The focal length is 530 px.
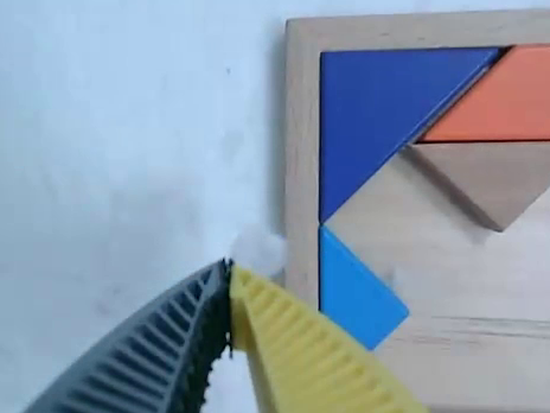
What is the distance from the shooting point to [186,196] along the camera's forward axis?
161 millimetres

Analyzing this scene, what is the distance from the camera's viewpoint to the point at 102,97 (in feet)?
0.532

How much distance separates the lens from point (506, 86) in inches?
5.67

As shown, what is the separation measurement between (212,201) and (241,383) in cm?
5.5

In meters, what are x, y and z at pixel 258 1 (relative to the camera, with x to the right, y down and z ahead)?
(-0.005, -0.061, 0.157)

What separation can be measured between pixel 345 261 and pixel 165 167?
60 mm

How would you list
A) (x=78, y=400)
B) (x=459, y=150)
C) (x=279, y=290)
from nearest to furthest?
(x=78, y=400) < (x=279, y=290) < (x=459, y=150)

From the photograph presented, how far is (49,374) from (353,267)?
99 millimetres

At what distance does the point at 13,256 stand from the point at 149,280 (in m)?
0.044

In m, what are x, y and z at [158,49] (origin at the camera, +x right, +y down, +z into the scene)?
(-0.035, -0.048, 0.160)

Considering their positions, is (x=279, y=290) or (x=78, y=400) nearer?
(x=78, y=400)

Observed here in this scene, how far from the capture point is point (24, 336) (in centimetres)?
16.7

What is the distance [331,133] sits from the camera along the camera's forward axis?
0.149 meters

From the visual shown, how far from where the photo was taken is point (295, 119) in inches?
5.95

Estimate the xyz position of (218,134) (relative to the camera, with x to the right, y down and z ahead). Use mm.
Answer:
(-17, -22, 160)

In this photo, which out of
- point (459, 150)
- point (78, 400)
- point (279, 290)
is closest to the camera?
point (78, 400)

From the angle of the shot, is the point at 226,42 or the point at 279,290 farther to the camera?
the point at 226,42

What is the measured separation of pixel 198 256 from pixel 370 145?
6.0cm

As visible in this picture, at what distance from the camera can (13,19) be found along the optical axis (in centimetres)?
16.4

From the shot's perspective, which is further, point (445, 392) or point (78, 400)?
point (445, 392)

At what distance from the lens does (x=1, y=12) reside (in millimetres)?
164

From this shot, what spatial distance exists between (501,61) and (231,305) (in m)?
0.097

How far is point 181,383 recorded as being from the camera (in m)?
0.091
